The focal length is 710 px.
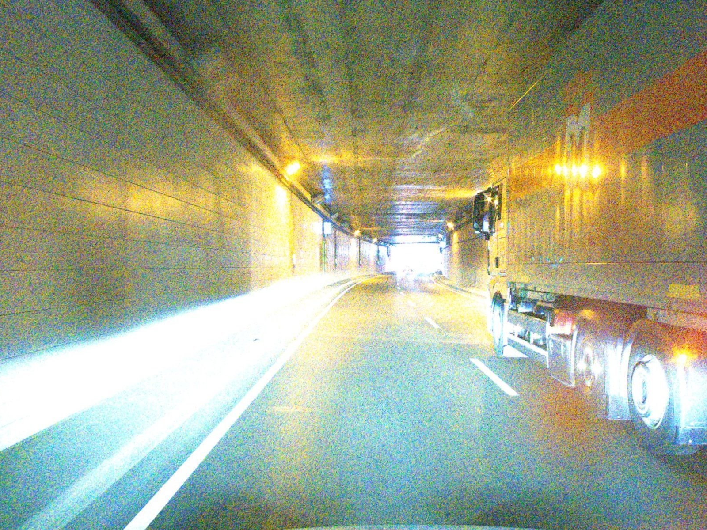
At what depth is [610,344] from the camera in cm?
668

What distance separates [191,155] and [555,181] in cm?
524

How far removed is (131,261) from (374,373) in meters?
3.69

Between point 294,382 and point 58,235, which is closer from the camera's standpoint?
point 58,235

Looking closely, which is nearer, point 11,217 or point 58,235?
point 11,217

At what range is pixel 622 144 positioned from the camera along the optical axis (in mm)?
6374

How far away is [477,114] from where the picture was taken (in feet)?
51.0

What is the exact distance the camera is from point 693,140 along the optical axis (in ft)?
16.3

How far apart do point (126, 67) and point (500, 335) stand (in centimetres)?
733

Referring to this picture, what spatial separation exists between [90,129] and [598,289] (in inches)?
199

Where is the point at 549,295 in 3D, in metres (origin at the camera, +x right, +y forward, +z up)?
(2.52, 9.06, -0.37)

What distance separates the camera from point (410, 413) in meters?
7.31

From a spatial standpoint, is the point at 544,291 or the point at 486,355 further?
the point at 486,355

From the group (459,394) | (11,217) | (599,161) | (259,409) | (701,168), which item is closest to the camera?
(701,168)

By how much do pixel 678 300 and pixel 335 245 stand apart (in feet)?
145

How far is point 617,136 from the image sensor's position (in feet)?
21.0

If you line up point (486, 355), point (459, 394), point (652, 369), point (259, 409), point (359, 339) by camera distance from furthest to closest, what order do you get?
point (359, 339)
point (486, 355)
point (459, 394)
point (259, 409)
point (652, 369)

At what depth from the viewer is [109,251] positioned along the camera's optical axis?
23.4 ft

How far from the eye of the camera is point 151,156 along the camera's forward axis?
860cm

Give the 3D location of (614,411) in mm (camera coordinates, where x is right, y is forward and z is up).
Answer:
(2587, 6970, -1386)

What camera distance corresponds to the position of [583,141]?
745 centimetres

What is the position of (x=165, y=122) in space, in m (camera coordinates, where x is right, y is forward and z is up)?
(-2.37, 9.09, 1.71)

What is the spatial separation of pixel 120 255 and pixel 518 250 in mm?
5632
